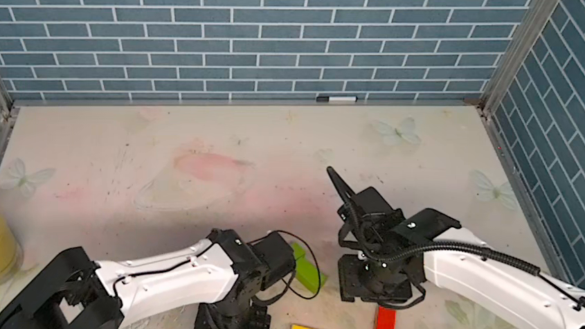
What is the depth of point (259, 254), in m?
0.714
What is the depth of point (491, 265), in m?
0.541
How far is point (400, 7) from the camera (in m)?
1.073
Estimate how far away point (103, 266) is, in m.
0.510
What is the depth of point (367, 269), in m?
0.738
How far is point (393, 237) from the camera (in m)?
0.622
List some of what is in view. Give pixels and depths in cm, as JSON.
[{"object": "red block", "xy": [383, 327], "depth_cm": 87.7}]
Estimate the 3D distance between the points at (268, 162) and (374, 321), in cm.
39.4
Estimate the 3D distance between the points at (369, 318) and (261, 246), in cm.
31.4
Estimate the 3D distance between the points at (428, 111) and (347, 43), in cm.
30.0
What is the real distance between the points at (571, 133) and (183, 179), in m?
0.773
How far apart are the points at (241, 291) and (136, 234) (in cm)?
45.3
